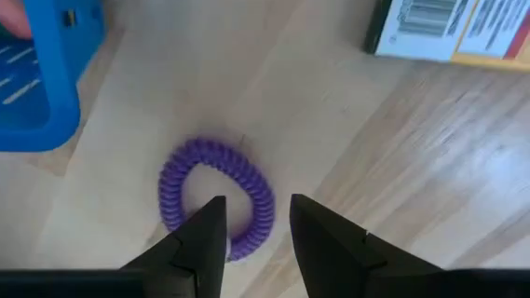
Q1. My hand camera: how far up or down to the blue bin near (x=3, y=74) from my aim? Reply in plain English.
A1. Looks like 1.9 in up.

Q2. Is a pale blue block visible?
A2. No

